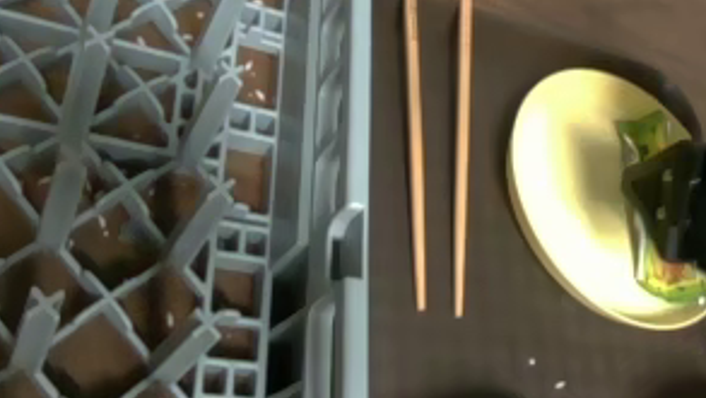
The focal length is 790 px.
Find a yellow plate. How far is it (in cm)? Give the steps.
Position in the image: (562, 155)
Endpoints: (575, 71), (639, 326)
Size in pixels = √((639 − 575)² + (326 − 71)²) = 263 px
Physical size ≈ 17.6 cm
Distance = focal length × physical size / size in pixels = 790 × 17.6 / 263 = 52.9 cm
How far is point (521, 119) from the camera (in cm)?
49.8
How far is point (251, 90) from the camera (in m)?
0.420
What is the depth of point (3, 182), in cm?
33.3
